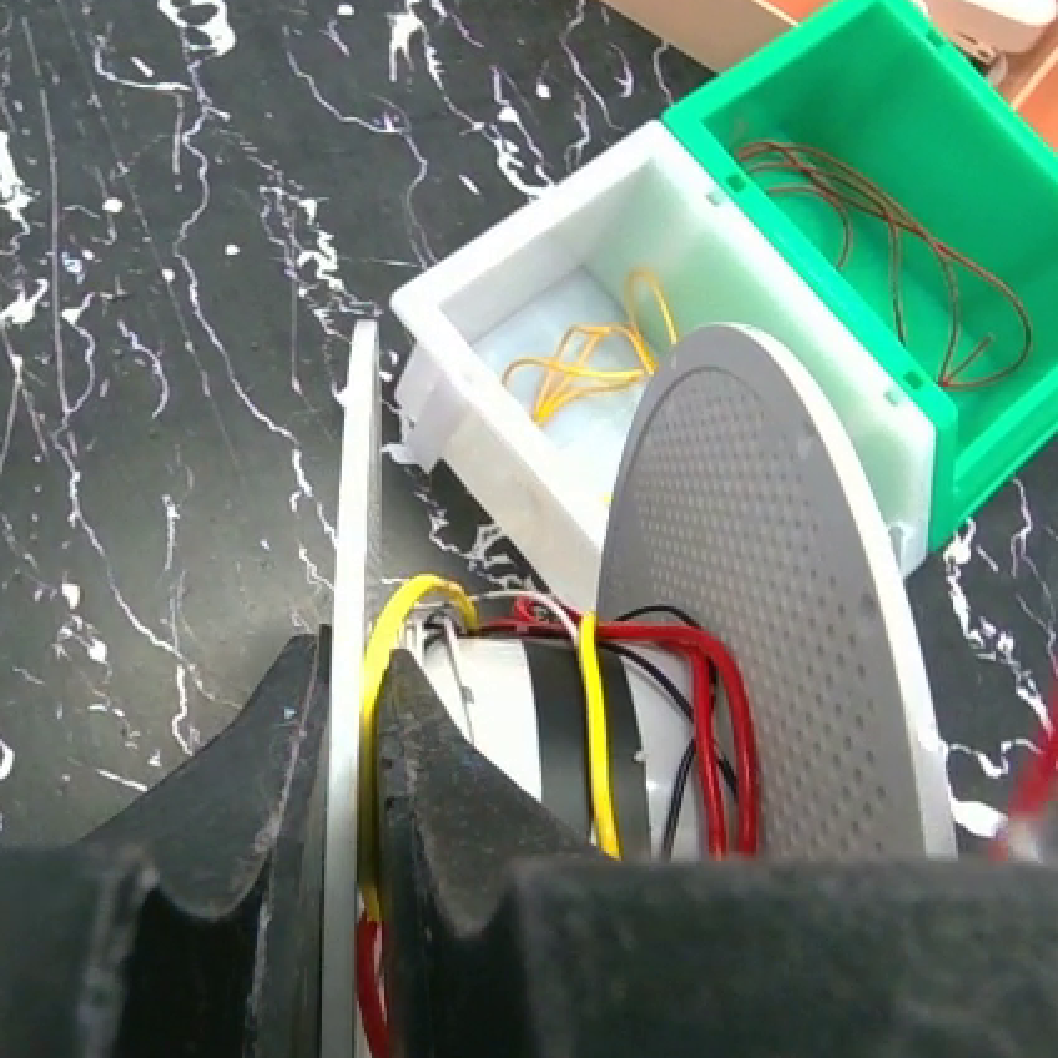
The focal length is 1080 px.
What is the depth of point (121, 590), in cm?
37.8
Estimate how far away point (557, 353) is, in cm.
41.6
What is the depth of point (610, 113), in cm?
46.2
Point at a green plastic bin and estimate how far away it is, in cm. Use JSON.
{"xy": [862, 86], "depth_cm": 42.5}
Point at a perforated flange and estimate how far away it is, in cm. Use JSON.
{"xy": [744, 545], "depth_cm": 16.7}
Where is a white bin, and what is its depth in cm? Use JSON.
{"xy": [635, 215], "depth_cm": 38.9}
